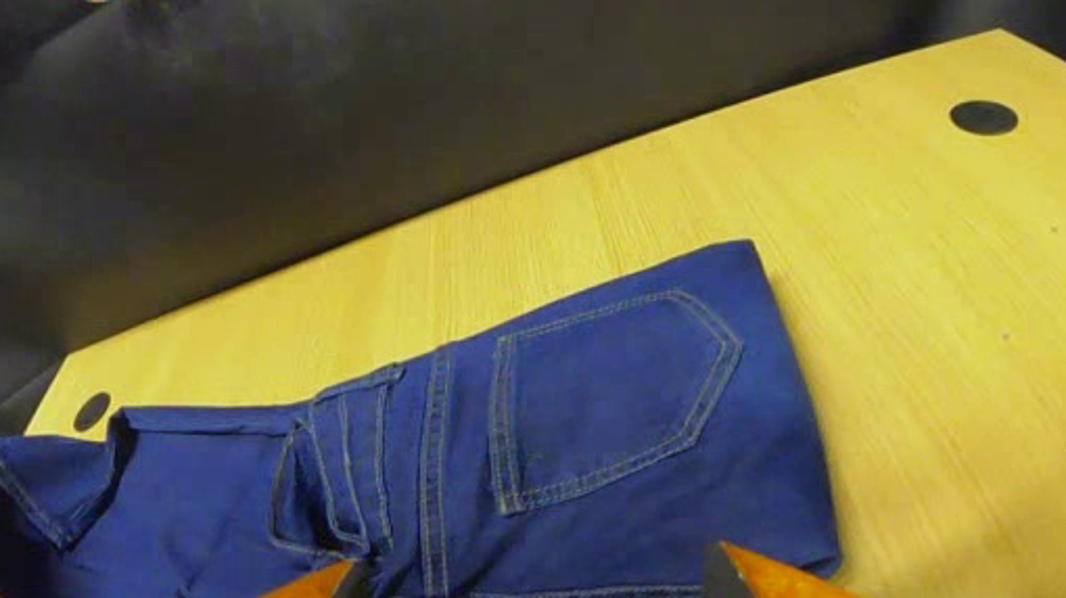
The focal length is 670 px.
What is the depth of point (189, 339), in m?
0.604
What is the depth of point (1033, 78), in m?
0.448
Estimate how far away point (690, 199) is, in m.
0.502
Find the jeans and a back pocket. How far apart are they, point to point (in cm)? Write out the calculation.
Jeans: at (531, 469), depth ≈ 30.0 cm
Back pocket: at (605, 379), depth ≈ 32.2 cm
Gap in the image plane ≈ 5.7 cm
Depth gap = 32.2 − 30.0 = 2.2 cm
Straight-line distance = √(gap in the image plane² + depth gap²) = √(5.7² + 2.2²) = 6.1 cm
